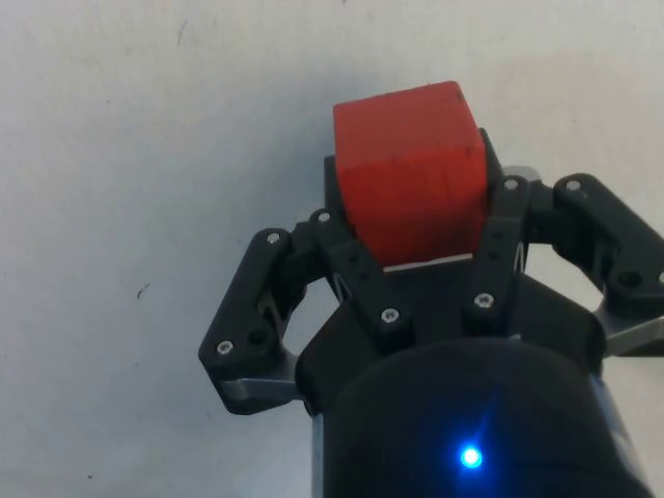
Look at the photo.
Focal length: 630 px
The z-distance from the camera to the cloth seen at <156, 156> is 356mm.
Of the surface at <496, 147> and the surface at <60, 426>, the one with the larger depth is the surface at <60, 426>.
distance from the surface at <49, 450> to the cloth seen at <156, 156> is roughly 291mm
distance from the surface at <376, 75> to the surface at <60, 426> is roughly 363mm
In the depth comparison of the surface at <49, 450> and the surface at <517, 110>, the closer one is the surface at <517, 110>.
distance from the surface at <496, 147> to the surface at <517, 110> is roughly 23mm
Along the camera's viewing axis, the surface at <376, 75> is 331mm out.
